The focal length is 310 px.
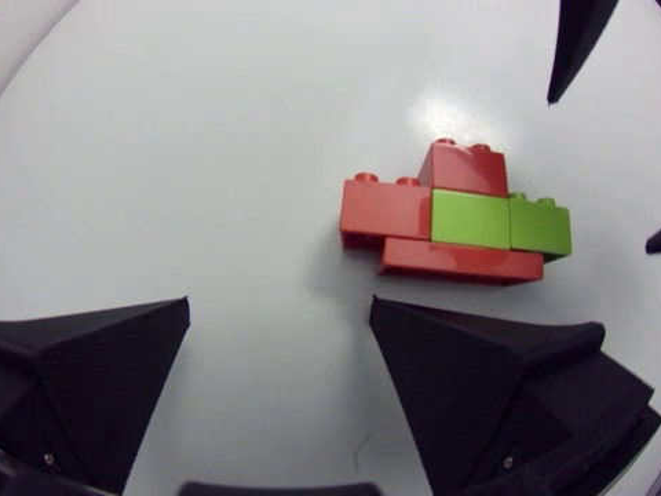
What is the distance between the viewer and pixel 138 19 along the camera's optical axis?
0.183 m

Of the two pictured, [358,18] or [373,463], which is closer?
[373,463]

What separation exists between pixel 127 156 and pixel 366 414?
18.9 centimetres

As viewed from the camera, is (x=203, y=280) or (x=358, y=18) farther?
(x=358, y=18)

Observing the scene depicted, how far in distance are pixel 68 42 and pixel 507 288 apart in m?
0.446

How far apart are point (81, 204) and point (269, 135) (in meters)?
0.128

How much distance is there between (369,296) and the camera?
0.130 meters

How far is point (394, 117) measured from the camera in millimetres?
144

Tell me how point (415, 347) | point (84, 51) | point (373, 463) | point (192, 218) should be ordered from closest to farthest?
point (415, 347)
point (373, 463)
point (192, 218)
point (84, 51)

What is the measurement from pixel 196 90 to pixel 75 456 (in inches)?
7.36

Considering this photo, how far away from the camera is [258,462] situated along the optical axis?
11.8 centimetres

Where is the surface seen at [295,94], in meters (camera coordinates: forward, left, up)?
(0.151, 0.017, 0.081)

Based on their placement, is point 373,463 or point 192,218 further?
point 192,218

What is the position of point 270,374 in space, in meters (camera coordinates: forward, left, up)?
(0.126, 0.024, -0.055)

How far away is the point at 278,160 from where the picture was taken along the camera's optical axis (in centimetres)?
14.4

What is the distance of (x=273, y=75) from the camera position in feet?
0.508

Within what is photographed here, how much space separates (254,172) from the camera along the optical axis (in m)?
0.144

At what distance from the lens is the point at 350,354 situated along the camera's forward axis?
12.6 centimetres

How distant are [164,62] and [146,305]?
177mm

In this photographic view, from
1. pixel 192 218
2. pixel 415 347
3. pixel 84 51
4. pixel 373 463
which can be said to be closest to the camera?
pixel 415 347

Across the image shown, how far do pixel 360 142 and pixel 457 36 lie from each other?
4.23 inches

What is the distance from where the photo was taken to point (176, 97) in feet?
0.517

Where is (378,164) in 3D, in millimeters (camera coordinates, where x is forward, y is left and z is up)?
(140, -23, 38)
